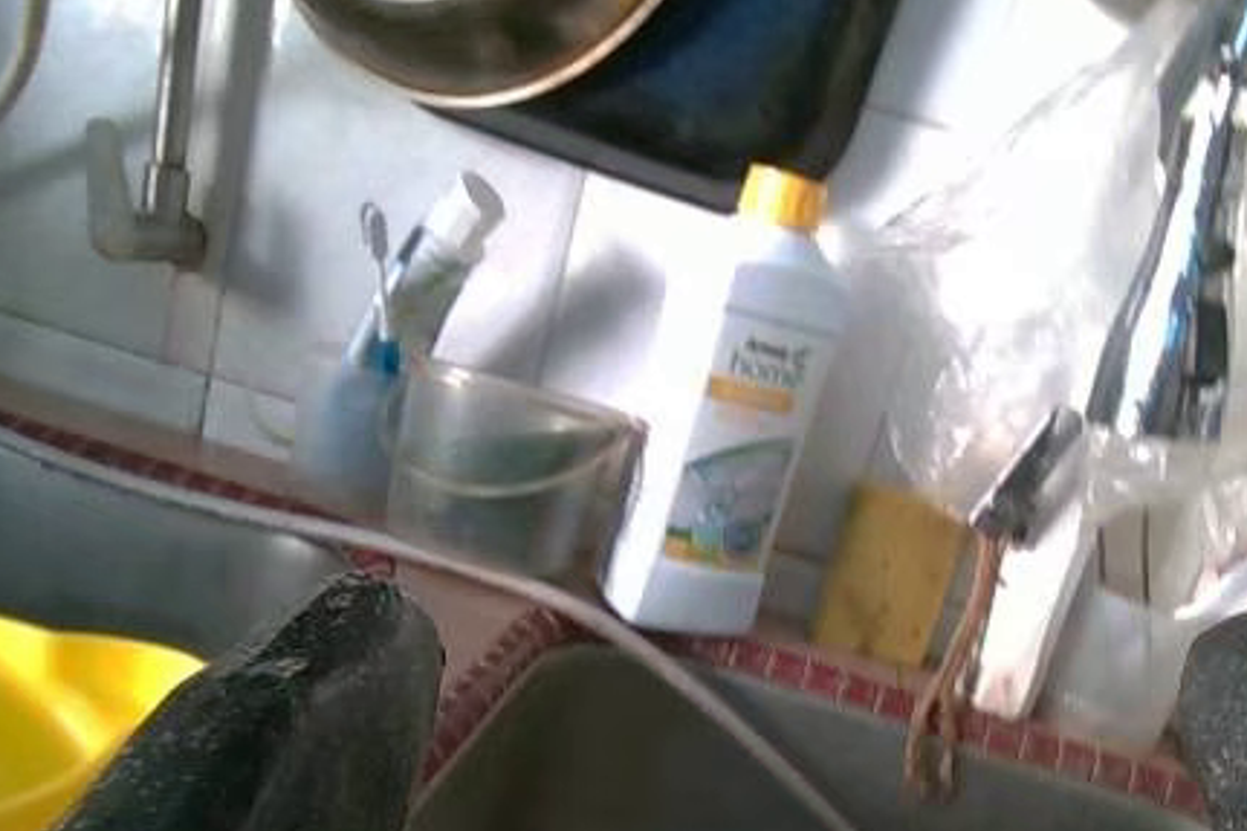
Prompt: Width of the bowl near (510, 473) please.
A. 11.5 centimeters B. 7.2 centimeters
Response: A

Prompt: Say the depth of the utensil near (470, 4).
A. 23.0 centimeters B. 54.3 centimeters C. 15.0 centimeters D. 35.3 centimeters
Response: B

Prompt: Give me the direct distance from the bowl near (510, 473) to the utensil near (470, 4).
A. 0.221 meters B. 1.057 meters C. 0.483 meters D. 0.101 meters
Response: A

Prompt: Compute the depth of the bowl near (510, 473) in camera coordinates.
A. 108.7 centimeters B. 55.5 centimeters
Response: B

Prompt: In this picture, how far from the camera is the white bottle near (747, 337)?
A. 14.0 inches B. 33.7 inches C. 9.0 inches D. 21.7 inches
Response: D

